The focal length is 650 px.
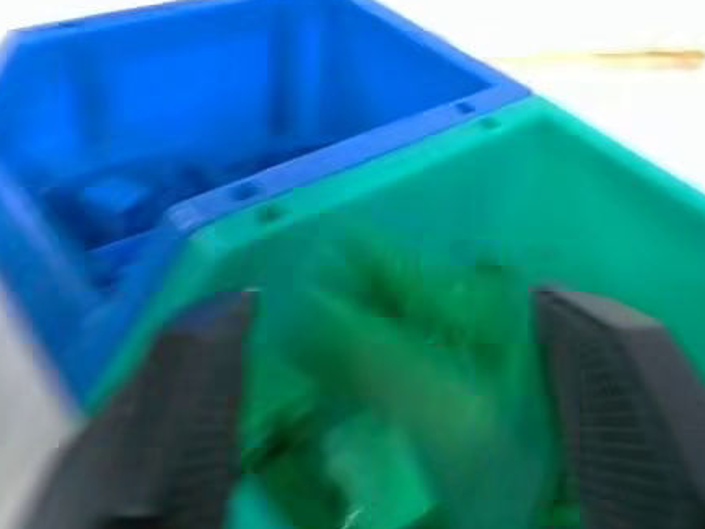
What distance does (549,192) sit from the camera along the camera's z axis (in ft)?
0.72

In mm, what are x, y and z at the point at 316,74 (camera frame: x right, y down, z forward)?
(-16, -85, 288)

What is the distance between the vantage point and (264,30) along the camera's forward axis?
0.26 metres

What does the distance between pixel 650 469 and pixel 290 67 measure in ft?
0.81

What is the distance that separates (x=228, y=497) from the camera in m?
0.08

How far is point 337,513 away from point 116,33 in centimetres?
17.8

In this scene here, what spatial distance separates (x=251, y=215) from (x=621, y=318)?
100mm

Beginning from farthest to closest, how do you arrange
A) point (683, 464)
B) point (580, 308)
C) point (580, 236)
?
1. point (580, 236)
2. point (580, 308)
3. point (683, 464)

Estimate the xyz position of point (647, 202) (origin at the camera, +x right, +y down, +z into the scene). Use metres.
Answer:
(0.089, -0.019, 0.194)

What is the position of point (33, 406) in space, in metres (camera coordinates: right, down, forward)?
(-0.102, 0.045, 0.207)

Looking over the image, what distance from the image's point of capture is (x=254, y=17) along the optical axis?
0.26 metres

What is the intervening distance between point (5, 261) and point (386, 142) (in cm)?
12.3

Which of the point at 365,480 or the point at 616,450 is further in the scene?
the point at 365,480

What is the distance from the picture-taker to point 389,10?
25.5cm

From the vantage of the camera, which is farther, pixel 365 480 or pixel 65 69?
pixel 65 69

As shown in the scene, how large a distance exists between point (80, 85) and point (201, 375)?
193 mm

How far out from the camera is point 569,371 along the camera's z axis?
0.08 meters

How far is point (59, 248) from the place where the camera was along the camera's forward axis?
19.5 centimetres

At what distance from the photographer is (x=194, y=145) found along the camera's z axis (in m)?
0.27

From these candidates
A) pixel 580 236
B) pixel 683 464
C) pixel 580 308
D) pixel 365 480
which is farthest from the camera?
pixel 580 236

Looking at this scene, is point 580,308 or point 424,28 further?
point 424,28

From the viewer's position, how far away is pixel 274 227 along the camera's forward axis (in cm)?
15.5

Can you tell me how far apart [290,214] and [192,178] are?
4.99 inches
